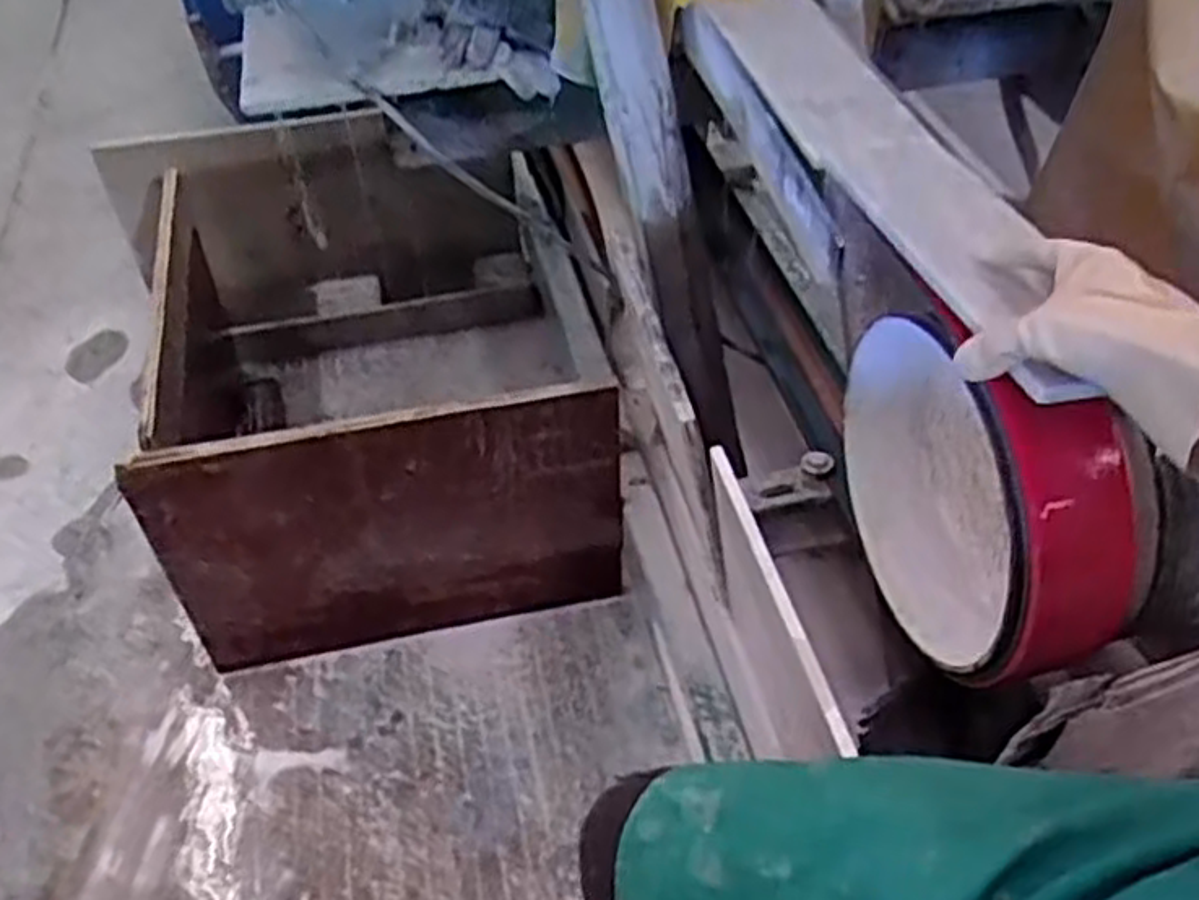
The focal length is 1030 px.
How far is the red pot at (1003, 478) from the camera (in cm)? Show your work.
Endpoints: (942, 329), (942, 671)
Real size ≈ 25.1 cm
Size in the image = 671 - 329 = 342 px
Depth = focal length × real size / size in the image = 1030 × 25.1 / 342 = 75.6 cm
